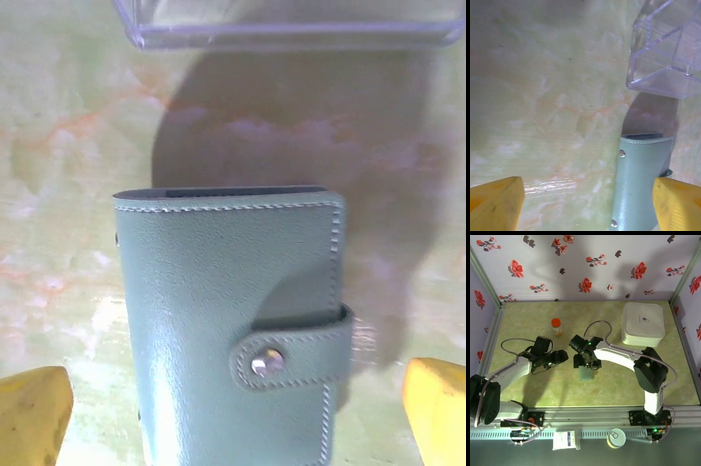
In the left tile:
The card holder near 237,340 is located 25 millimetres from the end effector's fingertips.
